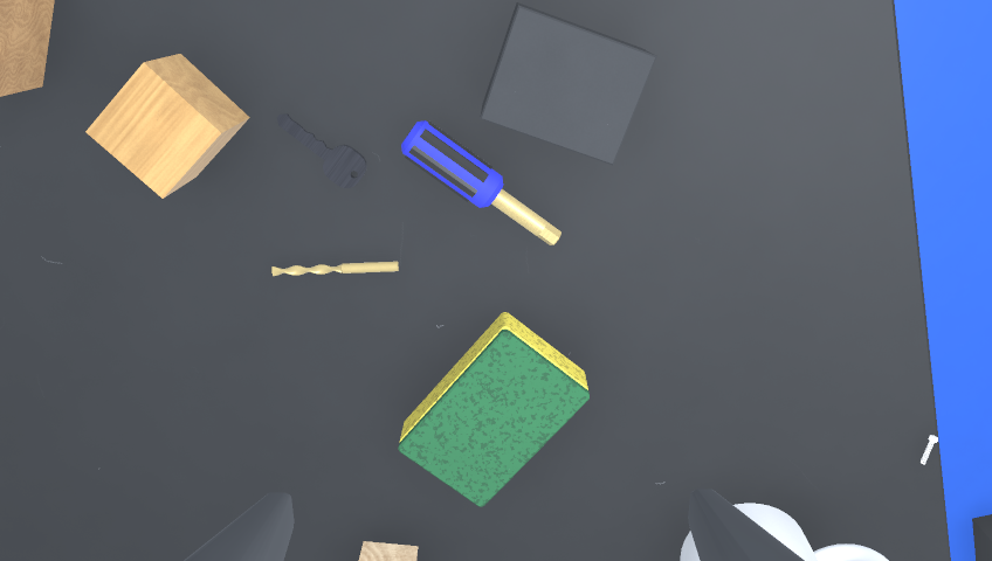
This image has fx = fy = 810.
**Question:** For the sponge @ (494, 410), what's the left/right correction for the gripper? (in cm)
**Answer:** 0.2 cm right

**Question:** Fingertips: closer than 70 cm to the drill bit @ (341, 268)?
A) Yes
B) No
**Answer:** A)

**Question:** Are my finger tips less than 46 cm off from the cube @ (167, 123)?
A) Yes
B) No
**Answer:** A)

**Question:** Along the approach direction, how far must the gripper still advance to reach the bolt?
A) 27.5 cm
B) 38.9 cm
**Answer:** A)

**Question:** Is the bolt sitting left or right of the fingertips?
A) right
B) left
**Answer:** A)

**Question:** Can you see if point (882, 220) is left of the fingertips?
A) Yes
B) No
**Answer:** B)

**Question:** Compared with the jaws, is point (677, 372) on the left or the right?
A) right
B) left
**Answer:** A)

